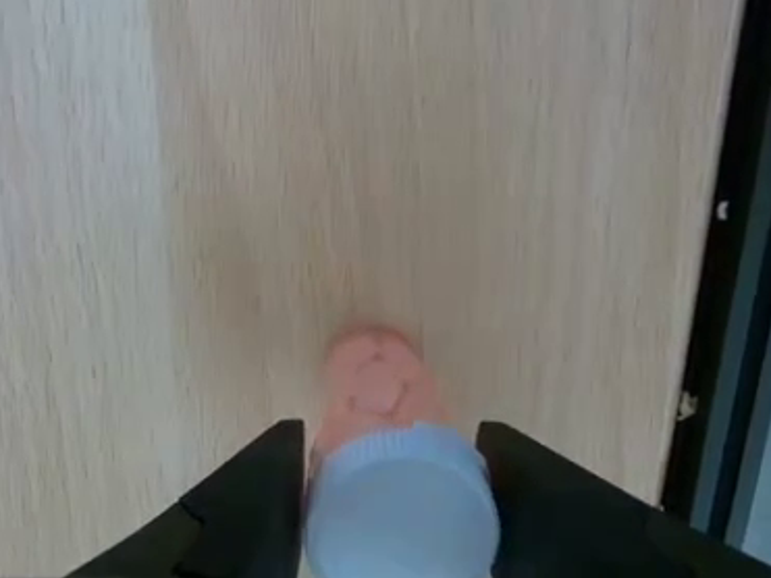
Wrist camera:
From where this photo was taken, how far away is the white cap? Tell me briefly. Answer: Its depth is about 8.9cm.
